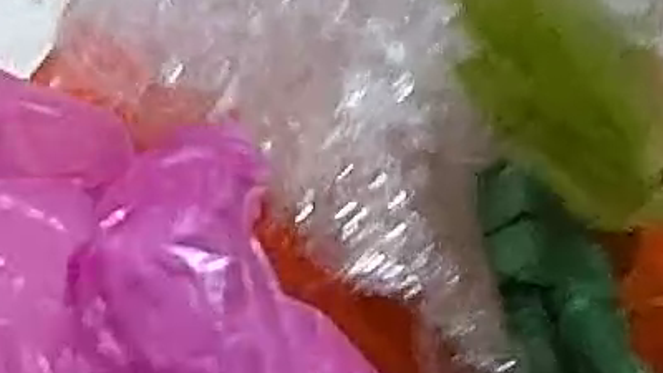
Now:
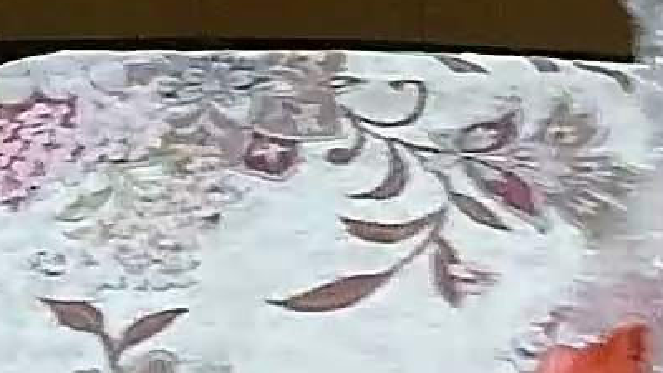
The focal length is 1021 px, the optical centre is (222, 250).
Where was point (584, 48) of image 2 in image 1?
out of view
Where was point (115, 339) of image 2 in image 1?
out of view
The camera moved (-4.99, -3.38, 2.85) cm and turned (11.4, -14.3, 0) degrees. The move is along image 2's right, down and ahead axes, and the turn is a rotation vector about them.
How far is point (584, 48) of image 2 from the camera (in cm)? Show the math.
Same point in image 1: out of view, so can't triangulate
Depth by eye ~ 165.2 cm
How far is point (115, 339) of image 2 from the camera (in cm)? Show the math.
Same point in image 1: out of view, so can't triangulate
Depth by eye ~ 30.8 cm
